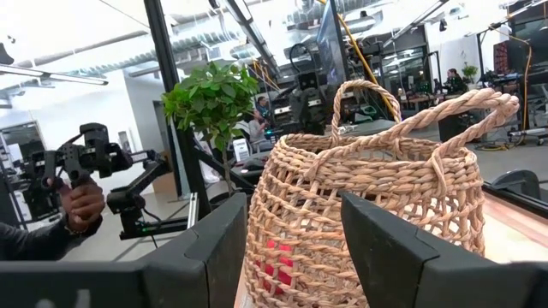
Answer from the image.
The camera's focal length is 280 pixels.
Looking through the camera, the spot at (359, 286) is about 266 millimeters away.
The camera is separated from the spot at (459, 157) by 300 millimeters.
Measured from the camera, the farther of the spot at (326, 54) and the spot at (413, 216) is the spot at (326, 54).
The spot at (538, 102) has a depth from the camera of 3916 millimeters.
For the spot at (506, 66) versus the spot at (338, 286), closer to the camera is the spot at (338, 286).
The vector from the spot at (359, 286) to the spot at (326, 54) has a length of 1197 millimeters.
